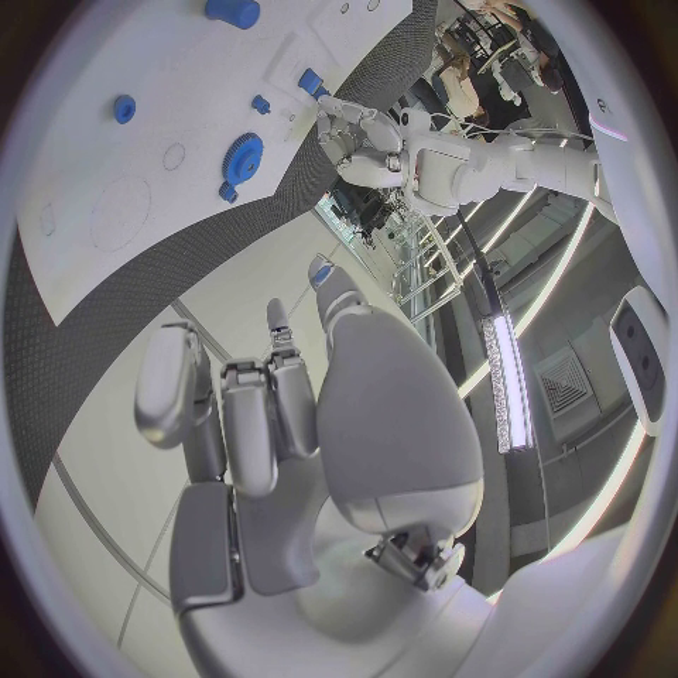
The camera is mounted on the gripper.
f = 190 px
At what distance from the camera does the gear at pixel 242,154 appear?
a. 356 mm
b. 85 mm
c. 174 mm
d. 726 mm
c
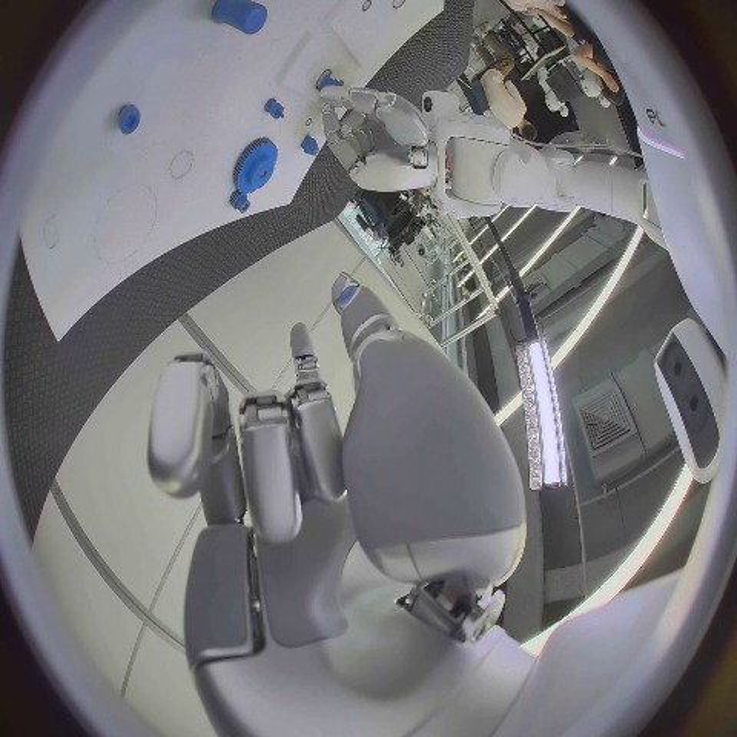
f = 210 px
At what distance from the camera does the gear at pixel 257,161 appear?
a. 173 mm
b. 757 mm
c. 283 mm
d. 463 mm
a
